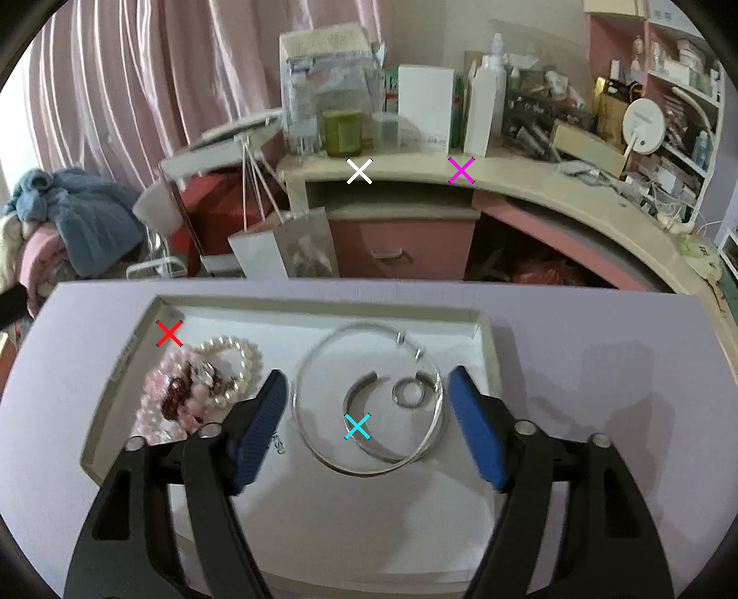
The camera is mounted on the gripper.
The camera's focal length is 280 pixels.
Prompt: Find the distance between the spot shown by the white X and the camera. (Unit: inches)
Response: 18.3

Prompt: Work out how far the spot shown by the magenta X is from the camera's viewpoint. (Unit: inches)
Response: 18.3

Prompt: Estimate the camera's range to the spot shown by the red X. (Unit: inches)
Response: 8.7

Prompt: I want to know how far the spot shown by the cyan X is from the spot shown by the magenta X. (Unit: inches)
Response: 18.5

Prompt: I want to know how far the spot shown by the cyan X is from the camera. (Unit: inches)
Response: 6.6

